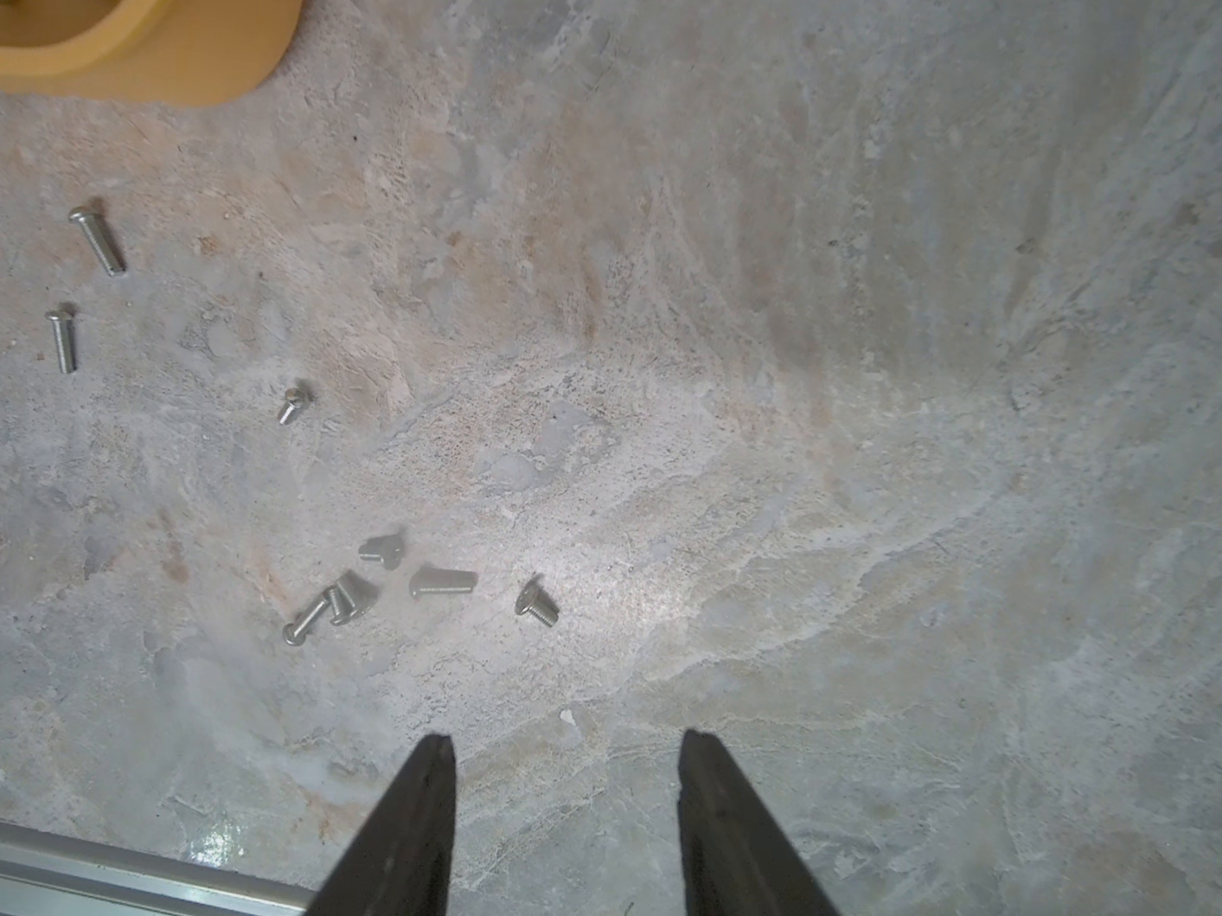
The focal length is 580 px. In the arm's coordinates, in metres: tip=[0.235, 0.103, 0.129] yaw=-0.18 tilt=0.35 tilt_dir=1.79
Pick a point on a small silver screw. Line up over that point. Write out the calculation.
Small silver screw: at (58, 316)
Going straight down, the gripper lands at: (616, 524)
Gap right in the image ≈ -0.215 m
Gap up in the image ≈ 0.070 m
Image right, in the arm's axes = (cos(yaw), sin(yaw)) = (cos(-0.18), sin(-0.18)) = (0.984, -0.179)
Image up, in the arm's axes = (-sin(yaw), cos(yaw)) = (0.179, 0.984)
Move = gap right × image right + gap up × image up = -0.215 × (0.984, -0.179) + 0.070 × (0.179, 0.984) = (-0.199, 0.107) m
Goal = tip + move = (0.235, 0.103) + (-0.199, 0.107) = (0.036, 0.210) m
Distance to move = √((-0.199)² + 0.107²) = 0.226 m
Already lined up (within 0.02 m)? 0.226 ≥ 0.02, so no
